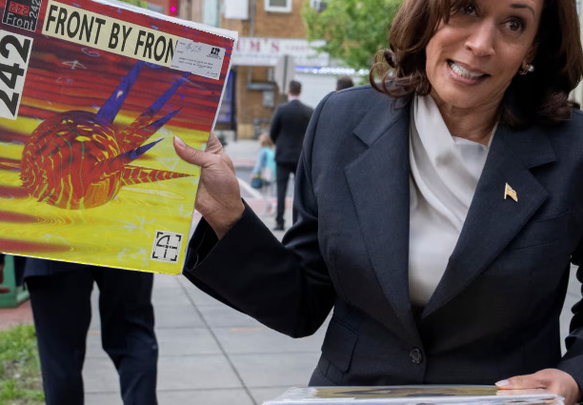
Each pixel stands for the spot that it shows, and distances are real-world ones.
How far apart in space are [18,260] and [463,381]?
3.36 meters

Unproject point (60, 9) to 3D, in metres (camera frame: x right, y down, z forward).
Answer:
(-0.40, -0.33, 1.77)

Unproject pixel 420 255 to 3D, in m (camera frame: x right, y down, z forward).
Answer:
(0.25, 0.11, 2.04)

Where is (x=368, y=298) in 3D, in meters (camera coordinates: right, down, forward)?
(0.15, 0.19, 2.04)

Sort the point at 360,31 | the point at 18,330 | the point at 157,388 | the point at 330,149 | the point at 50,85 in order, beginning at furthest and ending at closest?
the point at 360,31
the point at 18,330
the point at 157,388
the point at 330,149
the point at 50,85

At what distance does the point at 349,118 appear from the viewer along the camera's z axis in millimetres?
2189

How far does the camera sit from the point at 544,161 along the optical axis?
207 centimetres

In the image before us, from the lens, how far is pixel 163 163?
191 cm

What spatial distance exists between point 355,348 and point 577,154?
598mm

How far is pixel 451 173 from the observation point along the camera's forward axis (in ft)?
6.95

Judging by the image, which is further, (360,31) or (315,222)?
(360,31)

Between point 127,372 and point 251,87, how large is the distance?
35.7 m

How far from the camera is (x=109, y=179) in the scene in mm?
1872

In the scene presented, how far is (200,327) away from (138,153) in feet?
23.0

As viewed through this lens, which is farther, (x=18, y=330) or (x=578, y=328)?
(x=18, y=330)

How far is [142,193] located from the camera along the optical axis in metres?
1.88

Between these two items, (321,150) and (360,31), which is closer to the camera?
(321,150)

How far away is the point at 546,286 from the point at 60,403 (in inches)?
128

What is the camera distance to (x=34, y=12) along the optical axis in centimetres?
176

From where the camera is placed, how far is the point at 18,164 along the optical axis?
1.81m

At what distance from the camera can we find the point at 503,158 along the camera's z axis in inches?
81.0

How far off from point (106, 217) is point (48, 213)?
0.10m

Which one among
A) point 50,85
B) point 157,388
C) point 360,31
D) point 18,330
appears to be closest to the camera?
point 50,85
